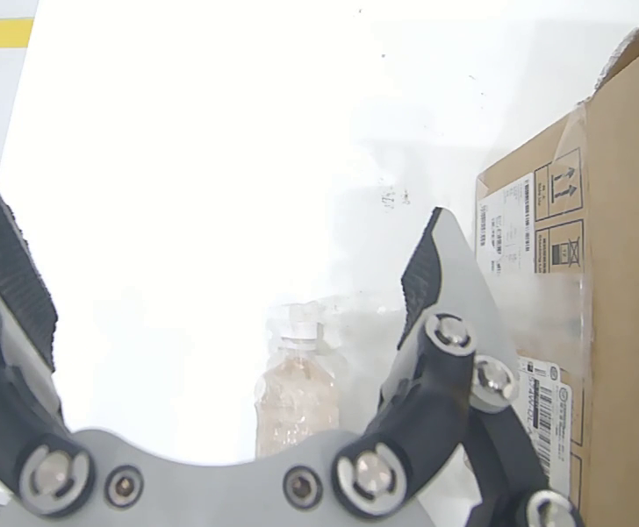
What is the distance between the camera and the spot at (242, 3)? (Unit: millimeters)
408 millimeters
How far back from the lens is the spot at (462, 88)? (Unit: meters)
0.411 meters
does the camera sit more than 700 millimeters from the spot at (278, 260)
no
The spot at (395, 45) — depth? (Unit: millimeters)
412 millimeters
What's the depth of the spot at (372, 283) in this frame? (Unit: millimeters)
390 millimeters
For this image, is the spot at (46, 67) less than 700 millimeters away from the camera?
yes
